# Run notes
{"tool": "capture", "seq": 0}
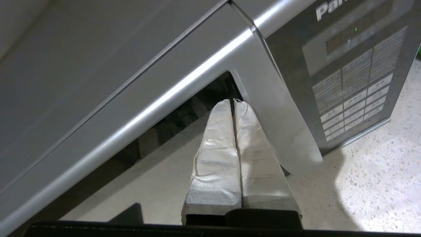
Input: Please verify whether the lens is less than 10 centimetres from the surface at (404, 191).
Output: Nope.
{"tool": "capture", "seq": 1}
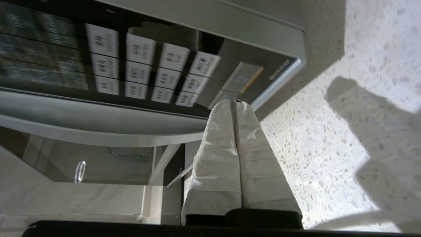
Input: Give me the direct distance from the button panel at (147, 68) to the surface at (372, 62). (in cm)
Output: 13.9 centimetres.
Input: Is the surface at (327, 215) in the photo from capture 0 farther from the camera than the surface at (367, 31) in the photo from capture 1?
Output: Yep.
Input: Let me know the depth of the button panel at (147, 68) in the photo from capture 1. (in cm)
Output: 13.8 centimetres.
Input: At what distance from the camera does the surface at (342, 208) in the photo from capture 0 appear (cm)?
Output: 27.3 centimetres.
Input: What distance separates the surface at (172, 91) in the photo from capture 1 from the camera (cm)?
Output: 16.2 centimetres.
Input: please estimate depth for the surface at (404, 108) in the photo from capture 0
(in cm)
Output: 28.0 centimetres.
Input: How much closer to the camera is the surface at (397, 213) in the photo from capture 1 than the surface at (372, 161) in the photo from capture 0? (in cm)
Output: 17.1 centimetres.
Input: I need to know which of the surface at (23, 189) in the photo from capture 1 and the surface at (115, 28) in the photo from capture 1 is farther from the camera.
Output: The surface at (23, 189) in the photo from capture 1.
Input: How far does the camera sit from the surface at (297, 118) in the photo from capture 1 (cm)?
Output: 17.8 centimetres.
